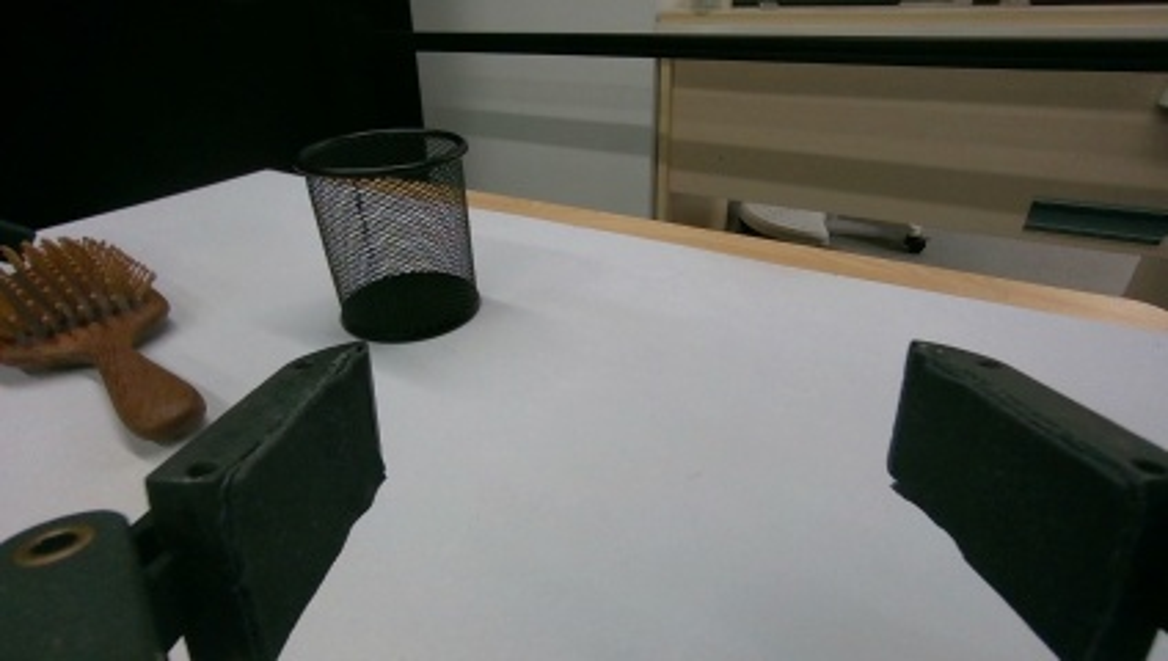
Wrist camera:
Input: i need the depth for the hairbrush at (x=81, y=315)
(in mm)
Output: About 325 mm
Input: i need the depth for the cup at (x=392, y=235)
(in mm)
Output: About 304 mm
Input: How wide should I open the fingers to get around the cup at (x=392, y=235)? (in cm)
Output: About 7.6 cm
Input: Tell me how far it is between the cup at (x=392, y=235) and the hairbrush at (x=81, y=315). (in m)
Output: About 0.183 m
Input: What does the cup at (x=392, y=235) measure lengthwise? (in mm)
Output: About 127 mm
